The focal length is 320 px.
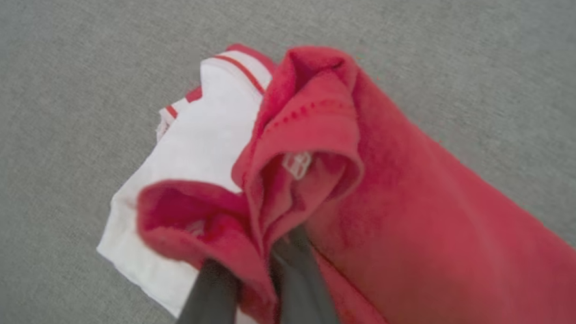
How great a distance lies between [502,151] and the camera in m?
0.182

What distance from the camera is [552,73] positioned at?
193mm

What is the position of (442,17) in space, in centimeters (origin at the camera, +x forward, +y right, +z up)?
(19.9, 9.2, 8.7)

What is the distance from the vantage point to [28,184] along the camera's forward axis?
0.626 ft

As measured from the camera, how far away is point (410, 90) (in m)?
0.188

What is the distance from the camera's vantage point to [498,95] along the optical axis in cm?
18.8

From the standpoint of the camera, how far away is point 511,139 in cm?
18.3

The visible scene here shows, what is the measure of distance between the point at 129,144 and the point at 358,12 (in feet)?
0.534

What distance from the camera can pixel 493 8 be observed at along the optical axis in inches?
7.92

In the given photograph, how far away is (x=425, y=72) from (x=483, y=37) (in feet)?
0.140

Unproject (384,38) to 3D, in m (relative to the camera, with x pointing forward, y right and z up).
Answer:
(0.195, 0.057, 0.074)

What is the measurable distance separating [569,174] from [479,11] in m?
0.104

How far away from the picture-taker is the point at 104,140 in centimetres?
18.8

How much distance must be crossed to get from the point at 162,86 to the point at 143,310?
13.4cm

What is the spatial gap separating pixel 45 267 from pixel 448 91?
0.264 m

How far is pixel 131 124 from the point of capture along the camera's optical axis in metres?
0.188

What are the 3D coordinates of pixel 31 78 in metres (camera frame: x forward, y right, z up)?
(0.197, -0.176, 0.057)

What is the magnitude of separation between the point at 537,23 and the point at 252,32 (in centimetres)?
17.1
